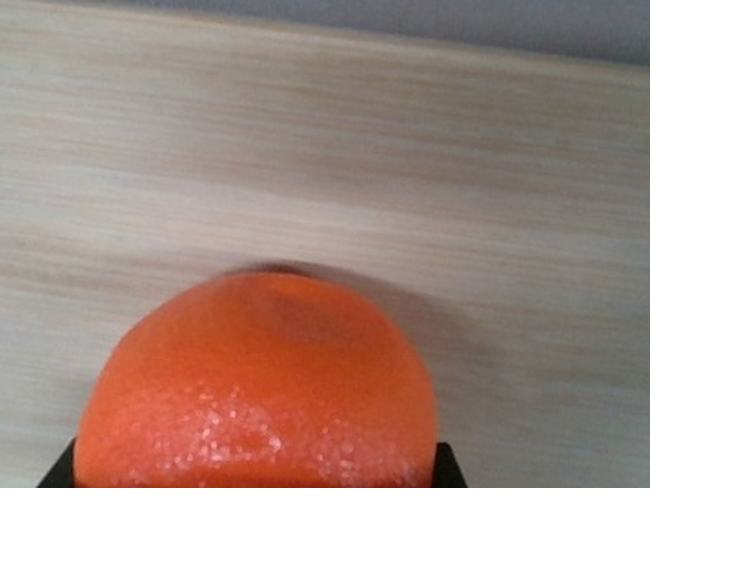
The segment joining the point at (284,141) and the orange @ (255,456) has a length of 6.9 centimeters.
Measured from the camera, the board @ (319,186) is 15.9 centimeters away.
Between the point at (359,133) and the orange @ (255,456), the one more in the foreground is the orange @ (255,456).
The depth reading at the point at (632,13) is 15.5 centimeters.
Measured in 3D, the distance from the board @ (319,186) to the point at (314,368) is 4.8 centimeters.
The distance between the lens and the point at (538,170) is 15.5 centimeters.
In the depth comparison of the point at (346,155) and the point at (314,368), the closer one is the point at (314,368).
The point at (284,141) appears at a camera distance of 15.6 centimeters.
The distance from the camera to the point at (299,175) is 15.8 centimeters.
